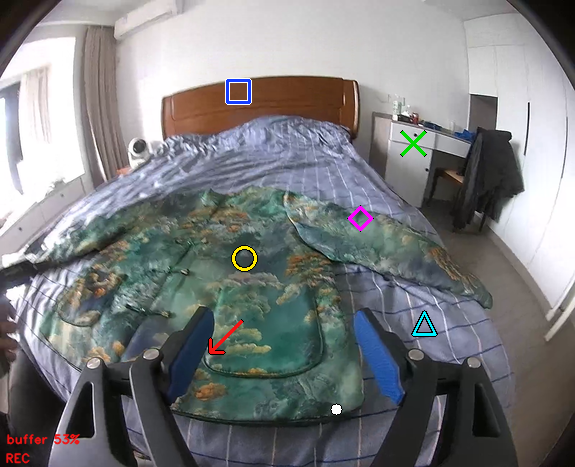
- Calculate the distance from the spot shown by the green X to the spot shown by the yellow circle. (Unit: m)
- 1.7 m
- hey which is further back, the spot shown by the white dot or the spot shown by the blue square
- the spot shown by the blue square
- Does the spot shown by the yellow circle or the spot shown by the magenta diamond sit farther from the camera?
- the spot shown by the magenta diamond
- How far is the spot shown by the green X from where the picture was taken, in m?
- 1.3 m
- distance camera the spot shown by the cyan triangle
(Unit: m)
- 0.3 m
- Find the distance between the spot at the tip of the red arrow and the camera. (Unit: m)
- 0.2 m
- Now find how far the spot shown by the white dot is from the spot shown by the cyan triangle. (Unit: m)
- 0.2 m
